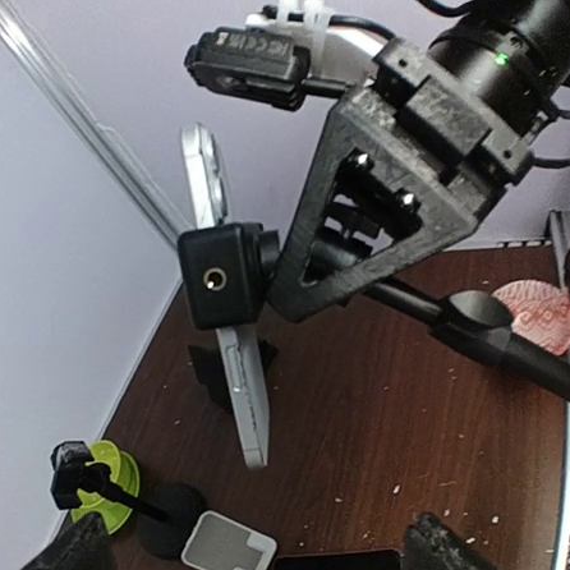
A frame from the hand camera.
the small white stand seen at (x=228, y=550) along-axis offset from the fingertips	21.6 centimetres
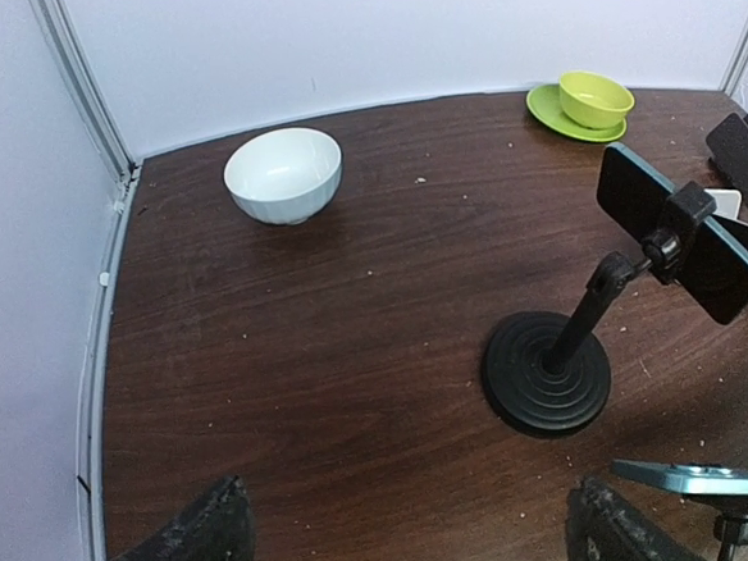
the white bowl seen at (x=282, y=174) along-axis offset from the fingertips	39.0 centimetres
